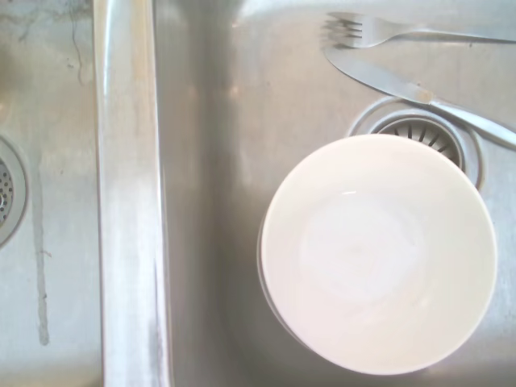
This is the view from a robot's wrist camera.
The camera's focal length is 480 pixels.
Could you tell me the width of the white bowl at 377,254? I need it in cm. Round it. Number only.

15

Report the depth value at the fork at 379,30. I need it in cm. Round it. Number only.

42

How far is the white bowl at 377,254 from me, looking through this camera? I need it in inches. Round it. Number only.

13

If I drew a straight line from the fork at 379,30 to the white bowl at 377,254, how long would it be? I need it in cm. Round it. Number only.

20

